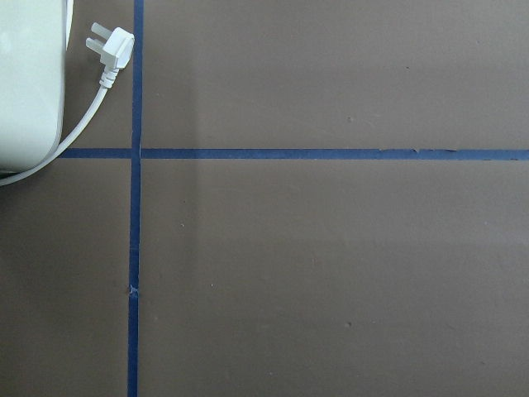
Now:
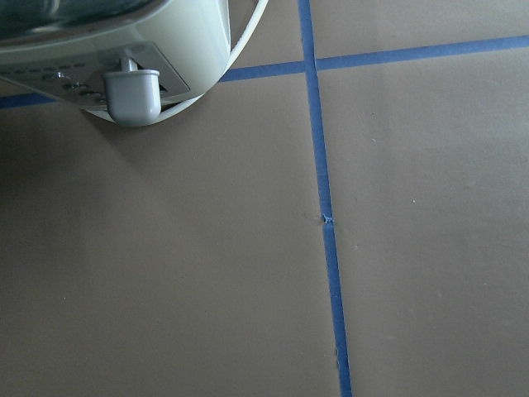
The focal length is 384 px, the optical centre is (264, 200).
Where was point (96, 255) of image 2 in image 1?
out of view
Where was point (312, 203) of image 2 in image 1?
[122, 273]
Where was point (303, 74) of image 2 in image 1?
[129, 160]
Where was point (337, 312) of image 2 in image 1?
[132, 376]
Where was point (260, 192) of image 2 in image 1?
[79, 257]
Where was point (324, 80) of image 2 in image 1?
[146, 167]
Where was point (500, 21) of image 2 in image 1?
[307, 133]
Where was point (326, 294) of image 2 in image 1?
[123, 358]
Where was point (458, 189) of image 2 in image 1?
[253, 280]
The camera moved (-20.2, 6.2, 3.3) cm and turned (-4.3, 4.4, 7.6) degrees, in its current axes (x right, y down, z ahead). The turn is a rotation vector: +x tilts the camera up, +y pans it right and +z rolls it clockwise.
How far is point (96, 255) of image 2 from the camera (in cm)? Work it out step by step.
In image 1: out of view, so can't triangulate
Estimated depth ~ 33.9 cm
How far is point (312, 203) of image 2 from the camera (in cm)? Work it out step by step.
In image 1: (122, 273)
Lens distortion: small
Corrected for the turn = (122, 273) rotated by (4.3, -4.4, -7.6) degrees = (99, 266)
Shift in x = 99 - 312 = -213 px
Pixels from centre = 99 - 264 = -165 px
Depth = (focal length * move right - pixels from centre * move ahead) / shift = (384 * (-20.2) - (-165) * 3.3) / (-213) = (-7756.8 - (-544.5)) / (-213) = -7212.3 / (-213) = 33.9 cm
